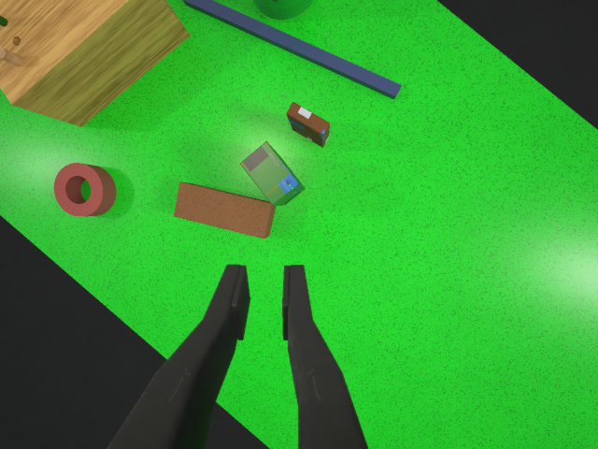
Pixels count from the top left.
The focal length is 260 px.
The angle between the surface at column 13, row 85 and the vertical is 90 deg.
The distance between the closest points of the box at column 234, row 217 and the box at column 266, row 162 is 0.6 cm.
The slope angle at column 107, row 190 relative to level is 90 deg.
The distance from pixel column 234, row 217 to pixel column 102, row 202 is 16.0 cm.
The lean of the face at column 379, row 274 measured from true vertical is 90 deg.
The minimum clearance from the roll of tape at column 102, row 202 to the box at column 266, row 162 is 17.8 cm.
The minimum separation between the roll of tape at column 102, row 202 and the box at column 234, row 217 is 9.1 cm.
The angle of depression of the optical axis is 83 deg.
